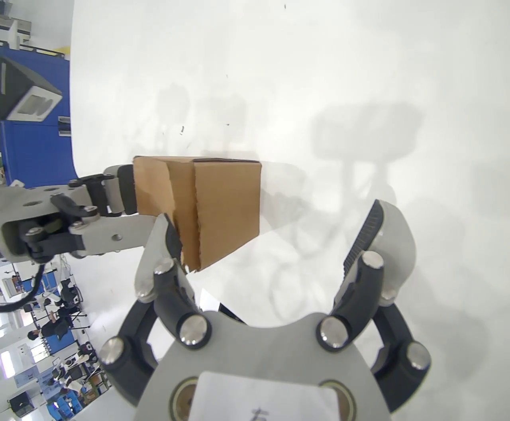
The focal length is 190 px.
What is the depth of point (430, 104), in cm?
11.7
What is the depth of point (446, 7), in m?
0.101
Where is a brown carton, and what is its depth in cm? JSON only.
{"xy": [209, 197], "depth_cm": 13.8}
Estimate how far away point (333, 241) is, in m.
0.165
